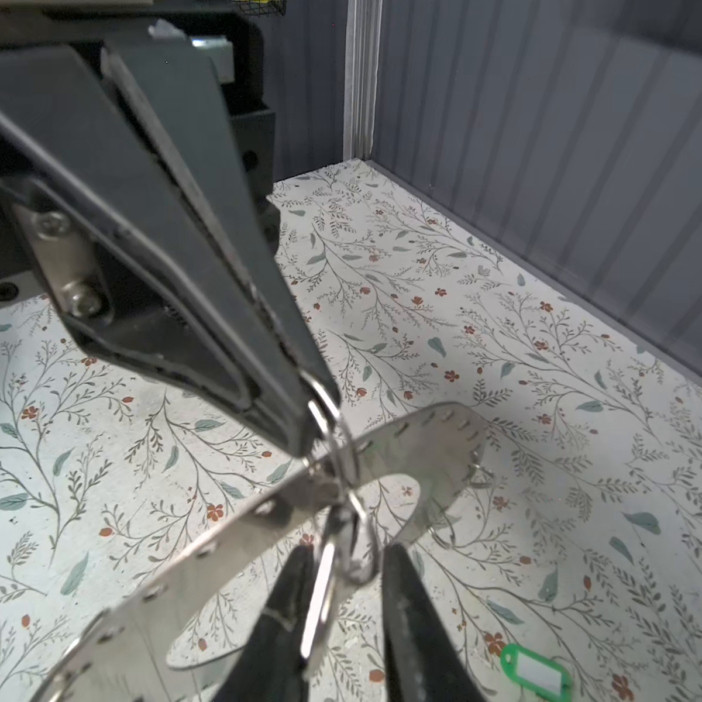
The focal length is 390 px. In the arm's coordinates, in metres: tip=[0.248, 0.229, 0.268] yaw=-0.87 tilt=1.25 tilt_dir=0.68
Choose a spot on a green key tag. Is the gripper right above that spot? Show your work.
Green key tag: pixel (528, 668)
Going straight down, the gripper lands at: (345, 566)
Offset right in the image ~ 0.147 m
Offset up in the image ~ 0.012 m, ignoring height (the point only appears below the landing spot because of the viewpoint)
Image right, in the arm's axes = (cos(yaw), sin(yaw)) = (cos(-0.87), sin(-0.87)) = (0.645, -0.764)
Image up, in the arm's axes = (-sin(yaw), cos(yaw)) = (0.764, 0.645)
Move = offset right * image right + offset up * image up = 0.147 * (0.645, -0.764) + 0.012 * (0.764, 0.645) = (0.104, -0.105) m
New position = tip + move = (0.248, 0.229) + (0.104, -0.105) = (0.352, 0.124) m
Length of the move = sqrt(0.104**2 + (-0.105)**2) = 0.148 m
Lined up (within 0.02 m)? 0.148 >= 0.02, so no
